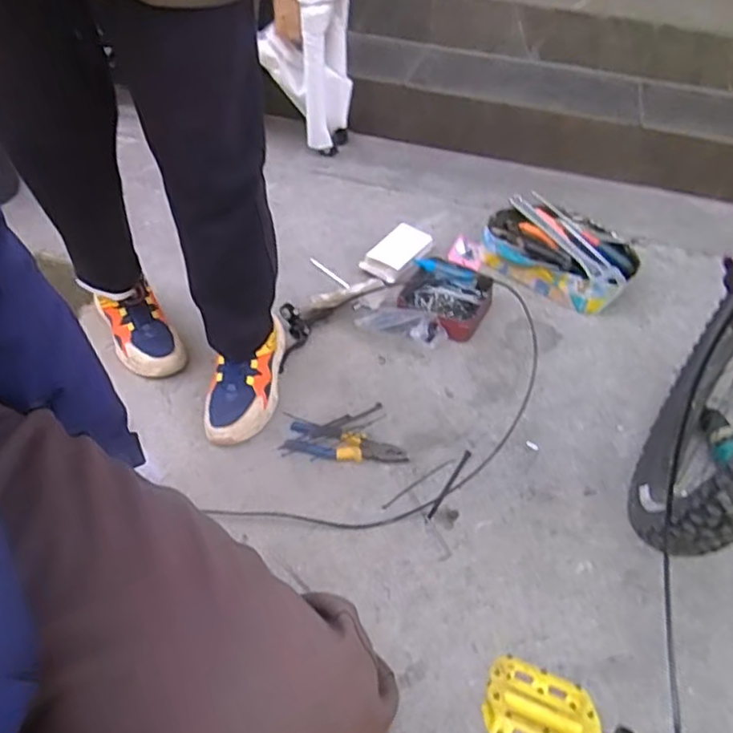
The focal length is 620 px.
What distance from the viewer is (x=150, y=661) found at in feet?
0.892

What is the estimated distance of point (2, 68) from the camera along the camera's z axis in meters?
0.745

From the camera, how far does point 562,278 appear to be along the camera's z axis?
3.967 feet

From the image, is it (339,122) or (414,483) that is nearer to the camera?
(414,483)

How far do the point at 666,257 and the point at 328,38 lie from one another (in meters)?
0.915

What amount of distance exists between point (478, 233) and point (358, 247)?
0.283m

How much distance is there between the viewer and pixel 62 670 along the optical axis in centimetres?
28.1

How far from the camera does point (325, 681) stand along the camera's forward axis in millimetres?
279

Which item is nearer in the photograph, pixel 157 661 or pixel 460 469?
pixel 157 661

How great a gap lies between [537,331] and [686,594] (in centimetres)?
53.4

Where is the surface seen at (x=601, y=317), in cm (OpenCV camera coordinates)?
(45.5, -9.6, 120.8)

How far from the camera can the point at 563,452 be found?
39.24 inches

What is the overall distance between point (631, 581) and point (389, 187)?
39.35 inches

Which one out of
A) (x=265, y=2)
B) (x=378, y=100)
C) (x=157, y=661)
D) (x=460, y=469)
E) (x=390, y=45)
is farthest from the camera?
(x=390, y=45)

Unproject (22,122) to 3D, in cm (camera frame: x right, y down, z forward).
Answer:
(-44.9, -31.9, 81.2)

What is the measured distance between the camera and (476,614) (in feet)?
2.690

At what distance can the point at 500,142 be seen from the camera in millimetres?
1591

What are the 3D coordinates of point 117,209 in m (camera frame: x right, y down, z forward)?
(-0.380, -0.239, 0.949)

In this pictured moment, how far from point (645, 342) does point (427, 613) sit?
0.687 meters

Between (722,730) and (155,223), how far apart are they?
1.314m

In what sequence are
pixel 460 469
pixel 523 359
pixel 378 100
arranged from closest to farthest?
pixel 460 469, pixel 523 359, pixel 378 100

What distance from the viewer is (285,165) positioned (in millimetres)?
1540

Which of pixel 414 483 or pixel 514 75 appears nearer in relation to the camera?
pixel 414 483
